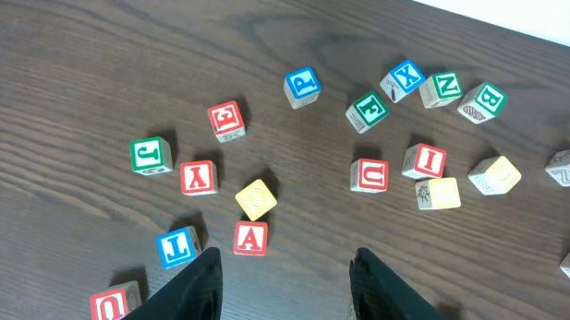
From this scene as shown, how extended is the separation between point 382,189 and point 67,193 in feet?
1.05

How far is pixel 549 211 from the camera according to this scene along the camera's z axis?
336 millimetres

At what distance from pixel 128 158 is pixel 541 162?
18.31 inches

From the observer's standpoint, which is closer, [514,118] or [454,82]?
[454,82]

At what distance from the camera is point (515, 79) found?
0.36m

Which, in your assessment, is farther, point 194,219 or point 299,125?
point 299,125

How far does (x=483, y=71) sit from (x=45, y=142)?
50.5cm

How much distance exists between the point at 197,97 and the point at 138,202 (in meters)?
0.13

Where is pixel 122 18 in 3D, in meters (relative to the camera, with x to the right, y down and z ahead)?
(-0.188, -0.163, 0.343)

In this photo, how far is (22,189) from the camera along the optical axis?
303mm

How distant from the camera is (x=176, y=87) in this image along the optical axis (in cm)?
33.3

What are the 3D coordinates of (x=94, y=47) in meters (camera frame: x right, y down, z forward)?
(-0.215, -0.127, 0.335)

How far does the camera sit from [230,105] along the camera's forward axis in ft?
0.99

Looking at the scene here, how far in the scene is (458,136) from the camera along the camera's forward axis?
34.5 centimetres

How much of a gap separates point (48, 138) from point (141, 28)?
0.16m

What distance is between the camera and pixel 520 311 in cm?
31.5

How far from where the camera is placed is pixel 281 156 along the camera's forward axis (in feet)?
1.07

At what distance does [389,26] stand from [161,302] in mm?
390

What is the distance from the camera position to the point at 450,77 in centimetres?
32.4

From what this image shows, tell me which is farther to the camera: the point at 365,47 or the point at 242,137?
the point at 365,47

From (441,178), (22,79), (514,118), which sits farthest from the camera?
(514,118)

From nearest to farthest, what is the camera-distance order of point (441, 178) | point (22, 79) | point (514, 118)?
point (441, 178), point (22, 79), point (514, 118)

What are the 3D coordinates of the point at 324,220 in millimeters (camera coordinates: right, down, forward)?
(42, 64, 318)
